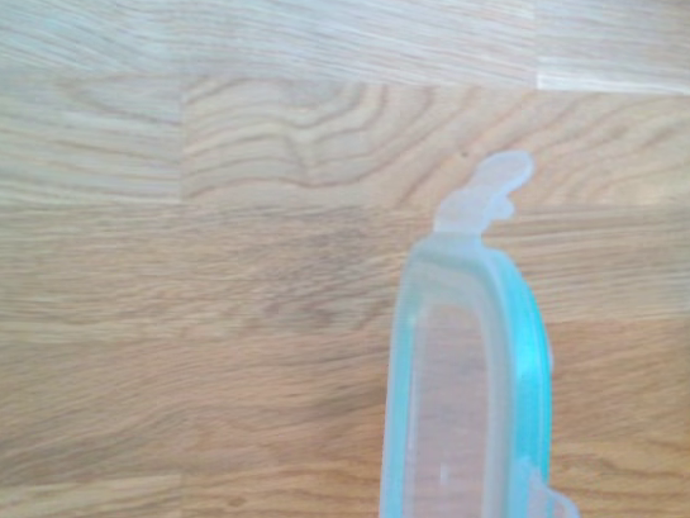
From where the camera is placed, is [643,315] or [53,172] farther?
[643,315]

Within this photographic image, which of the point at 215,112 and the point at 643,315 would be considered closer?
the point at 215,112

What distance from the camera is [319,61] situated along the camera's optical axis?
0.307 metres

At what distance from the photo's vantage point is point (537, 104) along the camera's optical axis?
32.6 cm

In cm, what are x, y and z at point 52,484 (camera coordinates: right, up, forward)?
(-10.4, -8.0, 27.6)

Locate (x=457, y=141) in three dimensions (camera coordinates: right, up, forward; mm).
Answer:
(47, 50, 317)

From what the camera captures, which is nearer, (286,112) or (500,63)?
(286,112)

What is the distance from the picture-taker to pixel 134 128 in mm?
290

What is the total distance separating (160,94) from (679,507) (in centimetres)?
27.7

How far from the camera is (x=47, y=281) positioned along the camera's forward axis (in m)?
0.280

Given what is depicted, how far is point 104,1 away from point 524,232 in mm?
190

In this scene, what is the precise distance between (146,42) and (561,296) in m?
0.197

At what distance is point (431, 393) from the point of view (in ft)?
1.005

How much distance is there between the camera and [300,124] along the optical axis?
11.95 inches

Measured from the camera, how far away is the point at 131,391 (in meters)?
0.284

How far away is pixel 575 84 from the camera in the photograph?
0.331 meters

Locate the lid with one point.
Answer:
(469,391)

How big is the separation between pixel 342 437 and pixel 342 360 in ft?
0.099
